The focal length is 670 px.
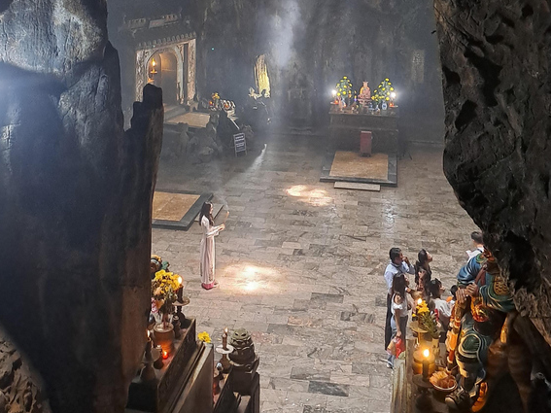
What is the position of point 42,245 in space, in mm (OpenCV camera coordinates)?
(-2587, 431, 7446)

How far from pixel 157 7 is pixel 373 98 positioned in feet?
32.6

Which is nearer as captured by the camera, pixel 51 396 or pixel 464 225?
pixel 51 396

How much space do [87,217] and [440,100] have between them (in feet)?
74.7

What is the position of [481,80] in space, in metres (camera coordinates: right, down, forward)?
(1.88, -1.15, 6.05)

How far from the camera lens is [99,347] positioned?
7.71m

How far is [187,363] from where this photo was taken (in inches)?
363

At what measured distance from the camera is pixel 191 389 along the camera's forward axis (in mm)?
8977

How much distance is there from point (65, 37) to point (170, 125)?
57.9 feet

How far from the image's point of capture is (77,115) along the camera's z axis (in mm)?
7175

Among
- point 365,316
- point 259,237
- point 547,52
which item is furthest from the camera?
point 259,237

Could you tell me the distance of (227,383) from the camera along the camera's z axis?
10315 mm

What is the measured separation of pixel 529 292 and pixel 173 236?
40.8 feet

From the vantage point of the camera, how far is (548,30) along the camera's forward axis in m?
5.01

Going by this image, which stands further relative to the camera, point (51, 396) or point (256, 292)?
point (256, 292)

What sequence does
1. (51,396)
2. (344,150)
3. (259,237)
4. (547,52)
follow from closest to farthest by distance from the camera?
1. (547,52)
2. (51,396)
3. (259,237)
4. (344,150)

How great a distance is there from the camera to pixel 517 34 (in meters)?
5.47

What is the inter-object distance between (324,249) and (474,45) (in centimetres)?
1100

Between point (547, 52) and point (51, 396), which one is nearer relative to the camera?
point (547, 52)

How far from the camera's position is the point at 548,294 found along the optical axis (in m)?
5.64

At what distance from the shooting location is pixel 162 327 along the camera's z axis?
894cm

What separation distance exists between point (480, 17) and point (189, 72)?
23.5 m

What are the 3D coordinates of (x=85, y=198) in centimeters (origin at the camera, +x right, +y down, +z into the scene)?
(-209, -9, 736)
